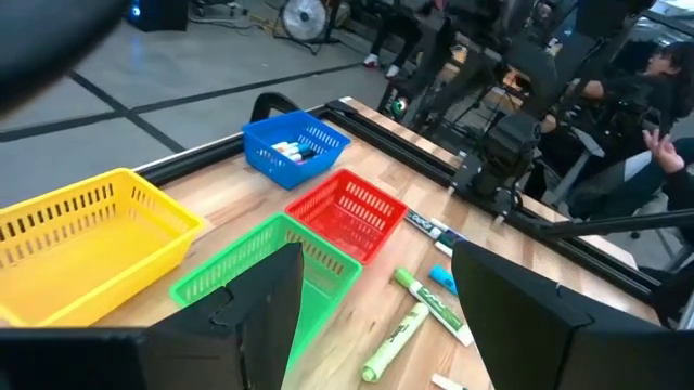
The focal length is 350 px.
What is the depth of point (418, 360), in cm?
36.9
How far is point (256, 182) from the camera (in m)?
0.511
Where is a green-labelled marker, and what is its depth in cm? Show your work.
Position in the image: (447, 317)
Endpoints: (396, 269), (472, 341)
Apparent size = sqrt((472 - 396)^2 + (341 - 269)^2) = 105 px
True size: about 12.0 cm
Depth = focal length * true size / apparent size = 350 * 12.0 / 105 = 40.0 cm
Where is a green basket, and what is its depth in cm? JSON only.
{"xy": [331, 269], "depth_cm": 38.2}
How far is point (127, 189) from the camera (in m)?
0.360
